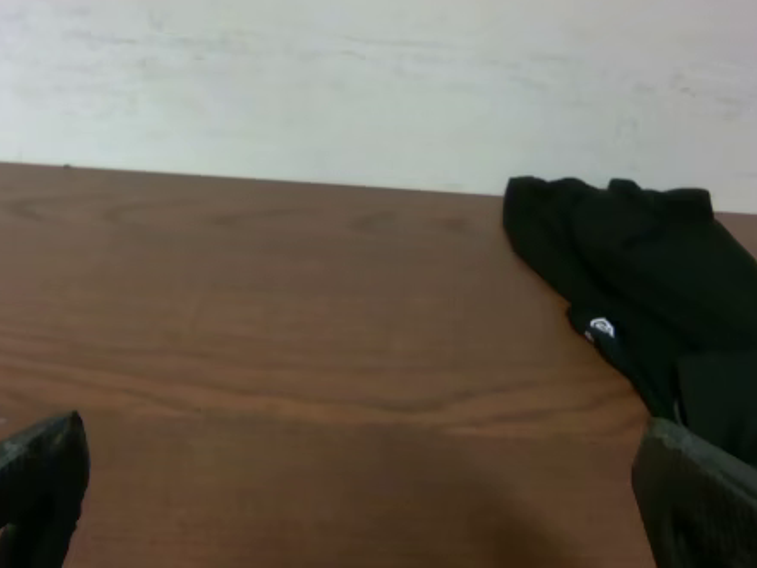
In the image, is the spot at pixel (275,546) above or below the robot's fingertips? In the image, the spot at pixel (275,546) is below the robot's fingertips.
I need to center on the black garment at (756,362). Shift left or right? Confirmed: right.
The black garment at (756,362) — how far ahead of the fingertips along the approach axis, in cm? The black garment at (756,362): 21.7 cm.
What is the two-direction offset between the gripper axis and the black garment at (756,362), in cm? The gripper should go 24.6 cm right and 13.3 cm down.
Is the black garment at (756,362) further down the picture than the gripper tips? No.
